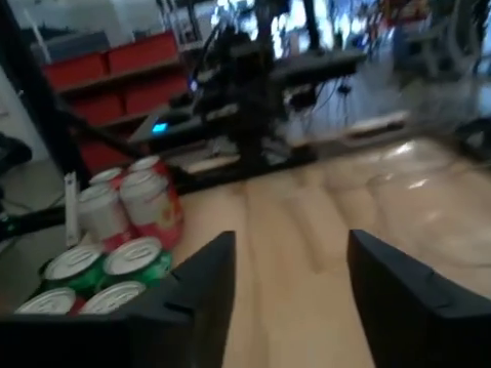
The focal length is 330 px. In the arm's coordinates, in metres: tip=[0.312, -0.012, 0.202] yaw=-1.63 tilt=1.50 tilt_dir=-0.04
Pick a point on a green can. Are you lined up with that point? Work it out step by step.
Green can: at (137, 262)
Going straight down, the gripper lands: below the picture
Error right in the picture ≈ -0.143 m
Error up in the picture ≈ 0.152 m
Picture right, in the arm's axes = (cos(yaw), sin(yaw)) = (cos(-1.63), sin(-1.63)) = (-0.059, -0.998)
Picture up, in the arm's axes = (-sin(yaw), cos(yaw)) = (0.998, -0.059)
Move = error right · picture right + error up · picture up = -0.143 · (-0.059, -0.998) + 0.152 · (0.998, -0.059) = (0.160, 0.134) m
Goal = tip + move = (0.312, -0.012) + (0.160, 0.134) = (0.472, 0.122) m
Distance to move = √(0.160² + 0.134²) = 0.209 m
Lined up (within 0.02 m)? 0.209 ≥ 0.02, so no
